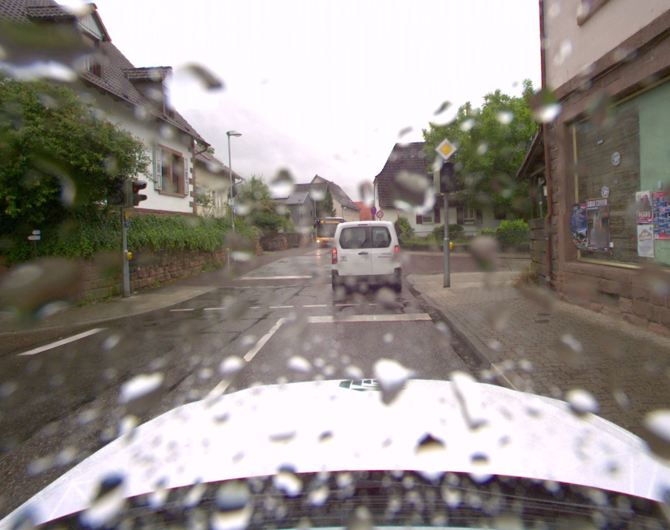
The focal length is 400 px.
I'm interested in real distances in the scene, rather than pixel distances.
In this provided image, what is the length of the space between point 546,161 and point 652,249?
2651 mm

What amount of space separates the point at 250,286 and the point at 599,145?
9.83 meters

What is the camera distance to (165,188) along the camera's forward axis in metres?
18.2

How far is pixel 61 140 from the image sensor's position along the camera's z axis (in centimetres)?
840

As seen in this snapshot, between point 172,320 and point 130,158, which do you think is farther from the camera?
point 172,320

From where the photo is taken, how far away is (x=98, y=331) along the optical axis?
1024cm

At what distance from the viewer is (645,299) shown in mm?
4779

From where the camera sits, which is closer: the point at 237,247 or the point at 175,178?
the point at 175,178

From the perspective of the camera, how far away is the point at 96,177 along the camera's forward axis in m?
9.55

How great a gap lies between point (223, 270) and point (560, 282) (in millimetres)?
12904

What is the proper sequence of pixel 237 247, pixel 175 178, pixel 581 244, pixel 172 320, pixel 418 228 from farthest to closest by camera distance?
pixel 418 228 → pixel 237 247 → pixel 175 178 → pixel 172 320 → pixel 581 244

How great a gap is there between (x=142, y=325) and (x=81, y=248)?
133 inches

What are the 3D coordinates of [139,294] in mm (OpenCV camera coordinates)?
(-5159, 720, 11212)

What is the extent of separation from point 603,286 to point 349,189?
589 cm

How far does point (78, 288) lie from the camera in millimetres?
9614

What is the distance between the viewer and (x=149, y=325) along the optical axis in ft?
40.5

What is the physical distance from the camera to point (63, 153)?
813 cm

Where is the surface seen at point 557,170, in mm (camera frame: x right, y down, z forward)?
(4052, -1691, 6785)

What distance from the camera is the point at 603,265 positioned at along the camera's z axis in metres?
5.83

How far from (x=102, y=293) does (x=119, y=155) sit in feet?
11.2

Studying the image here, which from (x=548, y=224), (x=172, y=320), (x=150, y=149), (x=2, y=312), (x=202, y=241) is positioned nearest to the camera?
(x=548, y=224)

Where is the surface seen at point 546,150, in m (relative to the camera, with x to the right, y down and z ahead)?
(3.96, -2.10, 6.95)

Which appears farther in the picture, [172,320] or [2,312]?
[172,320]
